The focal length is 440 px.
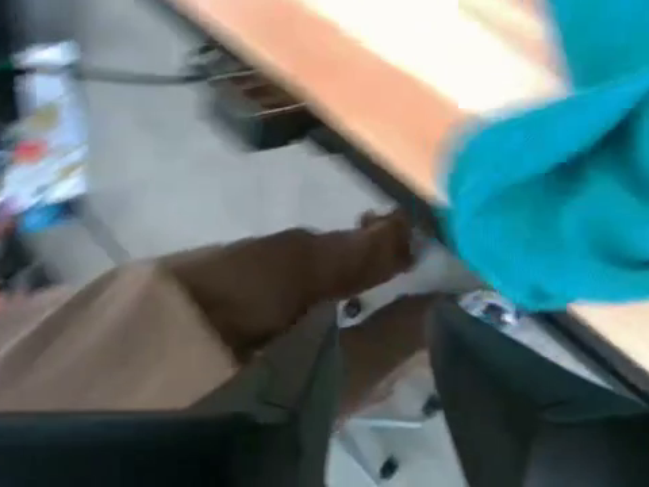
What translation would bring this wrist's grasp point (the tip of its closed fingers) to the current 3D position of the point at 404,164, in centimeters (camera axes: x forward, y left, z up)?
(16.8, -3.4, 6.9)

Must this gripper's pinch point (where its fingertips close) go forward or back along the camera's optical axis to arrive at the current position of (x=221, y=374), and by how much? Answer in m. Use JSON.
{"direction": "forward", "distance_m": 0.302}

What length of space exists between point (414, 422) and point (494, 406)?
123.8cm

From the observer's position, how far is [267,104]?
0.315 metres

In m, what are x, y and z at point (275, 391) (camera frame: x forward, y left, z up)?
(0.062, 0.007, -0.021)

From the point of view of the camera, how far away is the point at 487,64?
0.737ft

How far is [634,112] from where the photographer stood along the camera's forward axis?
0.179 metres

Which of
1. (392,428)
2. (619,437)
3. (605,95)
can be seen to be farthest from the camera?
(392,428)

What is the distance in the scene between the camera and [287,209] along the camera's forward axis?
1429 mm

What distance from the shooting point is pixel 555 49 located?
0.201 m

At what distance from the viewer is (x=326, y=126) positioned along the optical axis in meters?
0.312

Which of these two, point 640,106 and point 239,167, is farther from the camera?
point 239,167

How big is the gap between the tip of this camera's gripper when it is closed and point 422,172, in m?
0.179

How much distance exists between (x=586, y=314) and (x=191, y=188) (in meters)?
1.696

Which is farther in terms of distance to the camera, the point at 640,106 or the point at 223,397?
the point at 640,106

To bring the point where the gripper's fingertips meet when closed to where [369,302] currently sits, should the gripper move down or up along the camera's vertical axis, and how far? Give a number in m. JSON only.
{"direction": "down", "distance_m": 0.147}

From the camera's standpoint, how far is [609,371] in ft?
0.766

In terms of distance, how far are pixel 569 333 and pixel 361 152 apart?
0.560 ft

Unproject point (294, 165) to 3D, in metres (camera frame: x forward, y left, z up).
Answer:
(1.352, 0.091, 0.238)

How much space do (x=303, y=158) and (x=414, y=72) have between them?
1.081 meters

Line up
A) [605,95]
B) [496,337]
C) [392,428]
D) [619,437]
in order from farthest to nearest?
1. [392,428]
2. [605,95]
3. [496,337]
4. [619,437]

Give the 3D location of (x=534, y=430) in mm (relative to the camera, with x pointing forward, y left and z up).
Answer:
(61, -30, -27)

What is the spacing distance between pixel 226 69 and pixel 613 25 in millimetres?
282

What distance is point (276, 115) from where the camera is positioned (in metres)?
0.308

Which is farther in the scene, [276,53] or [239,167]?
[239,167]

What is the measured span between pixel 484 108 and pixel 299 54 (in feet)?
0.476

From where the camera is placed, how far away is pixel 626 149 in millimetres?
180
